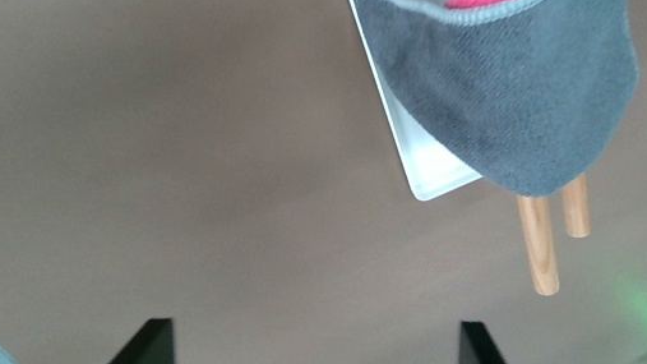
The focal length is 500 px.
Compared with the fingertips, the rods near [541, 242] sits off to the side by 10.9 cm to the right.
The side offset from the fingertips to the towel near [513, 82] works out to 7.4 cm to the right.
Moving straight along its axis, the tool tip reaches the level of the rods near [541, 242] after 9.3 cm.
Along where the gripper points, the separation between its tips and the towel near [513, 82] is 3.8 cm.
